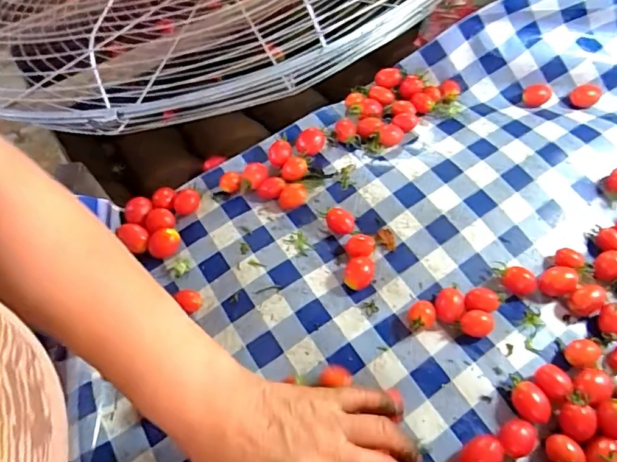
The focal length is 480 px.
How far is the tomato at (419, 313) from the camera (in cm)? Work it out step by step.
Edge pixels: (421, 300), (421, 330)
Real size ≈ 2.6 cm
Size in the image = 330 − 300 = 30 px
Depth = focal length × real size / size in the image = 480 × 2.6 / 30 = 41.6 cm
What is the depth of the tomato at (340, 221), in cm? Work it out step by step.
Edge pixels: (325, 221), (354, 221)
Real size ≈ 2.8 cm
Size in the image = 354 − 325 = 29 px
Depth = focal length × real size / size in the image = 480 × 2.8 / 29 = 46.3 cm
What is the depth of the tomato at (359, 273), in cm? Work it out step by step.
Edge pixels: (359, 256), (359, 291)
Real size ≈ 3.1 cm
Size in the image = 291 − 256 = 35 px
Depth = focal length × real size / size in the image = 480 × 3.1 / 35 = 42.5 cm
